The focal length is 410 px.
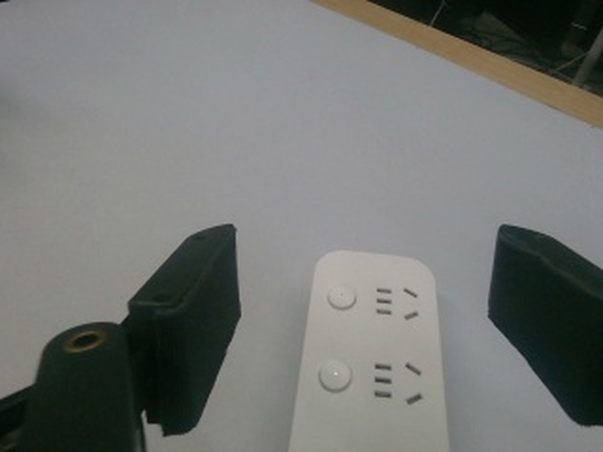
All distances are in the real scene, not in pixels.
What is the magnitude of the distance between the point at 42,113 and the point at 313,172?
241 millimetres

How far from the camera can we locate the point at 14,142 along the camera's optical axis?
0.334m

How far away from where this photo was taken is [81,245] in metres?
0.269

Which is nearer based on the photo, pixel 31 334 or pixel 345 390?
pixel 345 390

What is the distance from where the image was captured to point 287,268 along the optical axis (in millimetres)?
261

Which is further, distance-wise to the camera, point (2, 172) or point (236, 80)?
point (236, 80)

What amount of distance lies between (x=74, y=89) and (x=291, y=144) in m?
0.213

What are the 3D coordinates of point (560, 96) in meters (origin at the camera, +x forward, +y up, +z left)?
(0.410, 0.134, -0.269)

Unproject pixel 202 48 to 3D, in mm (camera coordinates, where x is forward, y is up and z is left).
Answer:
(441, 191, 105)

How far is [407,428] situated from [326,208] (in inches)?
6.37

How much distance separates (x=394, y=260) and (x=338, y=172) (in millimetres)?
115

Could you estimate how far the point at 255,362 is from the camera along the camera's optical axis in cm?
22.1

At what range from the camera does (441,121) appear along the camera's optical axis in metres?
0.368

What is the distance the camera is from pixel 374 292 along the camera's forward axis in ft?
0.697

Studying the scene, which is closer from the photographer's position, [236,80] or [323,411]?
[323,411]

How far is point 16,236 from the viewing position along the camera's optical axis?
27.3cm

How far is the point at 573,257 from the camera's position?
8.1 centimetres
